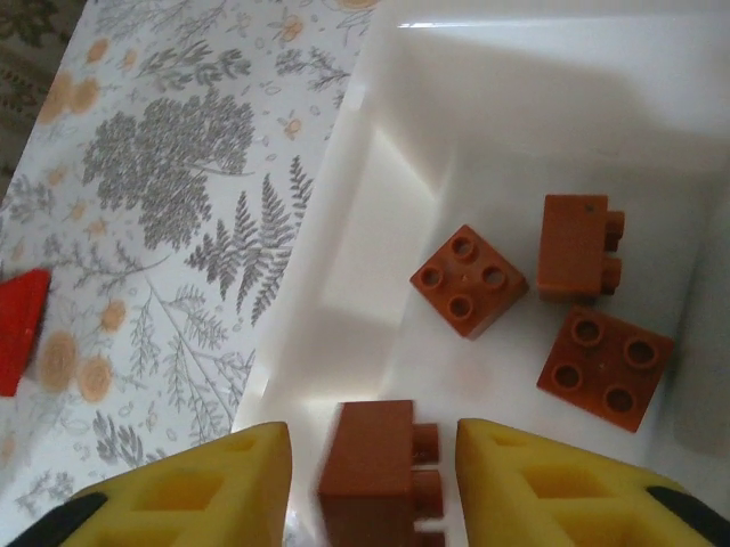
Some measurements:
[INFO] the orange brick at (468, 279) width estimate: 3.3 centimetres
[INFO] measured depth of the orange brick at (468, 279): 16.6 centimetres
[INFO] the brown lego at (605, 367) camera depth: 14.2 centimetres
